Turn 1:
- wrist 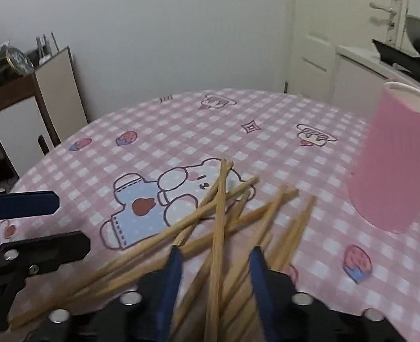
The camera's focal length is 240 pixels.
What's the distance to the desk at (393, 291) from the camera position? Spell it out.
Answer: thirteen centimetres
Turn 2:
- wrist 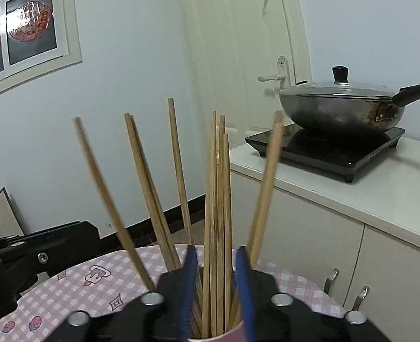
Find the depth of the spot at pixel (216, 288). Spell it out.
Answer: nineteen centimetres
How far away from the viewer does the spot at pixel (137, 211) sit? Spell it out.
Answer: one hundred sixty-four centimetres
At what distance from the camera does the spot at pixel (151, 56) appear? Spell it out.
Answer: one hundred forty-five centimetres
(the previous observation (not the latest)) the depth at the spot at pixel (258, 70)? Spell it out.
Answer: one hundred fifty-nine centimetres
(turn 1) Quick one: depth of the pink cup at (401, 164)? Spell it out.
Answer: fourteen centimetres
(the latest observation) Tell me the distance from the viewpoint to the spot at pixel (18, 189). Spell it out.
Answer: one hundred eighteen centimetres
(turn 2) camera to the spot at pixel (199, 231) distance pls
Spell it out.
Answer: one hundred sixty-four centimetres
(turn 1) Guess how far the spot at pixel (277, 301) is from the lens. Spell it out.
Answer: eight centimetres
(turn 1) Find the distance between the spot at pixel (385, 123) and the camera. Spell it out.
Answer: fourteen centimetres
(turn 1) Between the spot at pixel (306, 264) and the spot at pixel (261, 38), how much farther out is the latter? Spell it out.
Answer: one hundred twenty-eight centimetres
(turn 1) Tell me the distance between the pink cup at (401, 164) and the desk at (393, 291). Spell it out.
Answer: nine centimetres
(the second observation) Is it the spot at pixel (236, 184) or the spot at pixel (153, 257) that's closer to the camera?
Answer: the spot at pixel (153, 257)
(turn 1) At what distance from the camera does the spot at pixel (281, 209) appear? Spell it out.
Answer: nineteen centimetres
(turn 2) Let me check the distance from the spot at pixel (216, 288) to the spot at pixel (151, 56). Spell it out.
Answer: one hundred fifty-seven centimetres
